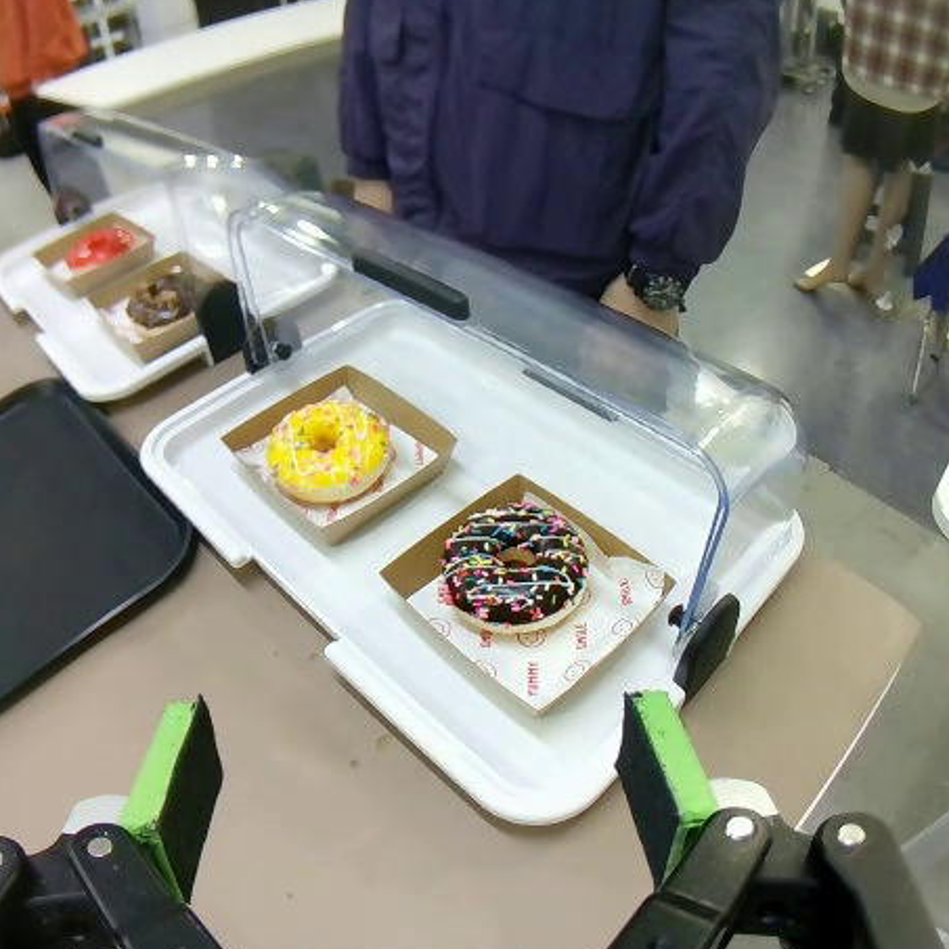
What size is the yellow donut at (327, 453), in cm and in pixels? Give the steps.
Actual size ≈ 9.2 cm
Edge pixels: (270, 463), (389, 440)
Apparent size = √((389 − 270)² + (463 − 440)²) = 121 px
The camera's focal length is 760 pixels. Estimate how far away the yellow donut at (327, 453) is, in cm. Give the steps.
Distance = focal length × actual size ÷ apparent size = 760 × 9.2 ÷ 121 = 57.8 cm
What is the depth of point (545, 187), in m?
0.745
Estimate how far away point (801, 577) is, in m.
0.496
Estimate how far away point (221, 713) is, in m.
0.446
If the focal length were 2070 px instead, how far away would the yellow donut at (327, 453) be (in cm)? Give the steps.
Distance = focal length × actual size ÷ apparent size = 2070 × 9.2 ÷ 121 = 157.4 cm
